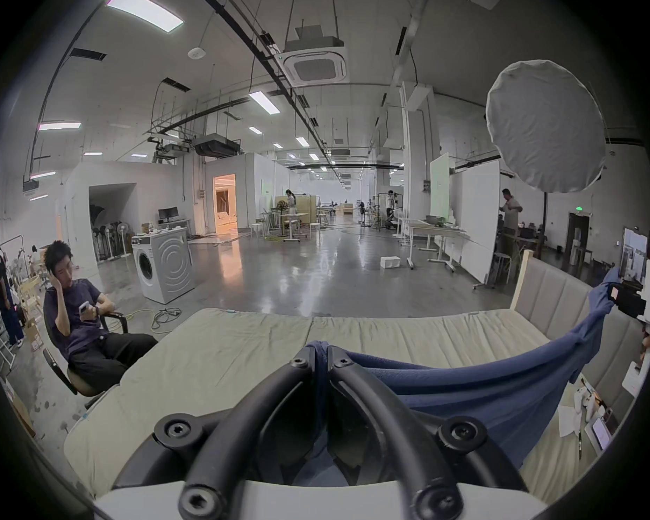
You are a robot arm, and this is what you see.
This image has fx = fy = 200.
What's the camera's distance to the point at (288, 360)?
A: 0.4 m B: 0.7 m
=> B
What's the camera's distance to the point at (383, 199)?
A: 6.8 m B: 3.3 m
=> A
What's the camera's distance to the point at (477, 327)?
A: 0.2 m B: 0.8 m C: 0.4 m
=> B
What's the camera's distance to the point at (247, 107)?
A: 8.5 m B: 5.1 m
=> B
